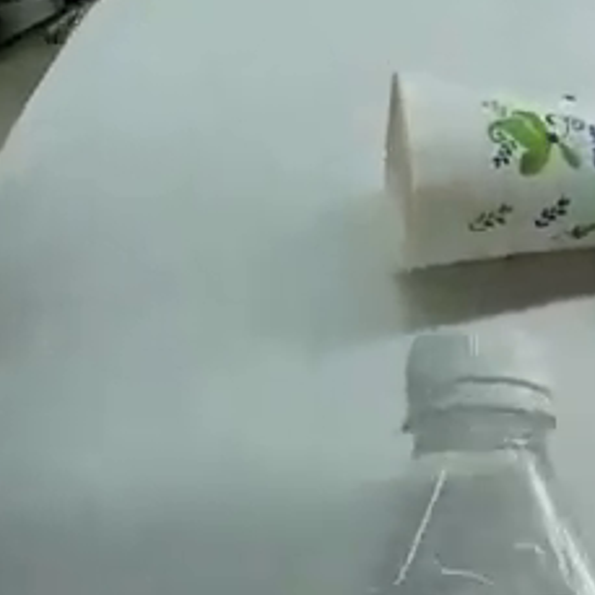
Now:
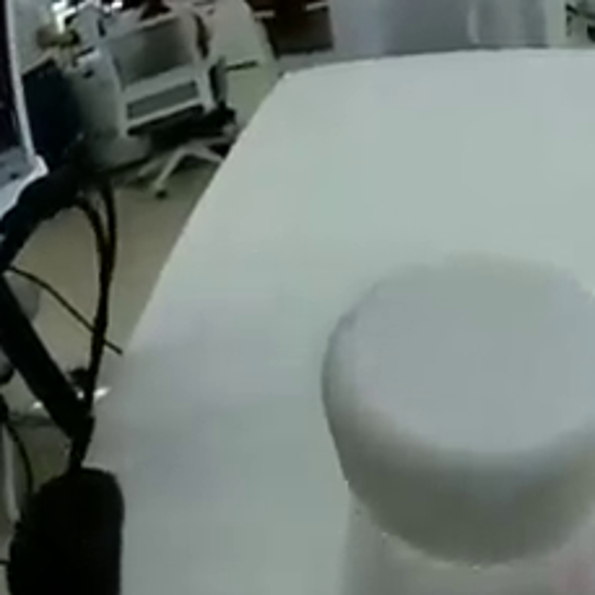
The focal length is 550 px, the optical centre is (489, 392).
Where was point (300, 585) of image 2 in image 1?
[132, 444]
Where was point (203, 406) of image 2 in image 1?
[48, 244]
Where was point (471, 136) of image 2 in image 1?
out of view
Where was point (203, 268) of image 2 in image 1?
[69, 97]
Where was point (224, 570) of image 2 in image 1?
[56, 434]
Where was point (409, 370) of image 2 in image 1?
moved
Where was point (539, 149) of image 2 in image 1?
out of view
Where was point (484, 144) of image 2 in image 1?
out of view
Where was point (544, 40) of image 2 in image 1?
out of view
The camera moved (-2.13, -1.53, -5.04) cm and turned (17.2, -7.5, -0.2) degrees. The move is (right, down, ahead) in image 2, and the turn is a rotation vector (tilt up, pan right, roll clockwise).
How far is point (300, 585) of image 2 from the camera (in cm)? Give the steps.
Match in image 1: (132, 444)
Lens distortion: too large to triangulate
Estimated depth ≈ 21.1 cm
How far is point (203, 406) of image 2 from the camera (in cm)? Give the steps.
Match in image 1: (48, 244)
Lens distortion: too large to triangulate
Estimated depth ≈ 28.1 cm
